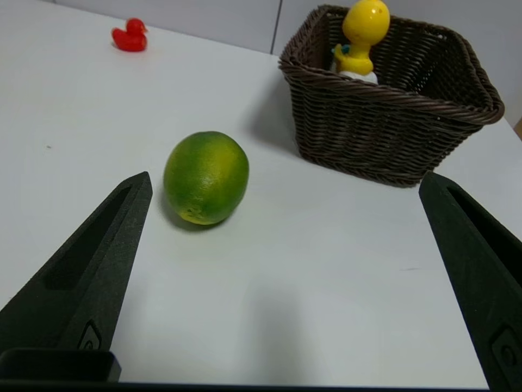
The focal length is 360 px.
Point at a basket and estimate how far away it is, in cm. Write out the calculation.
Position in the image: (392, 131)
Endpoints: (285, 78), (495, 122)
Size in pixels = √((495 - 285)² + (122 - 78)²) = 215 px
Actual size ≈ 17.5 cm
Distance from the camera = focal length × actual size / size in pixels = 360 × 17.5 / 215 = 29.3 cm
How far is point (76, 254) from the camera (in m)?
0.088
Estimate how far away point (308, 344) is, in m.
0.226
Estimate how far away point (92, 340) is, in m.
0.081
